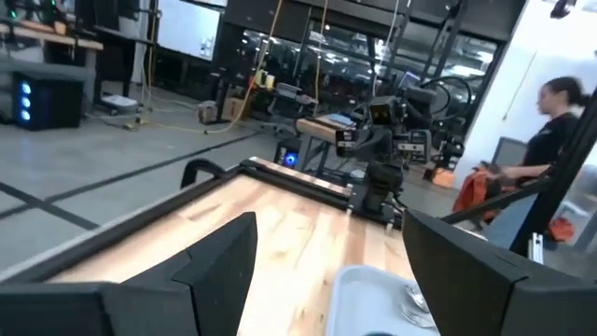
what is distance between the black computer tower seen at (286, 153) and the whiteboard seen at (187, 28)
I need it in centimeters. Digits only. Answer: 297.9
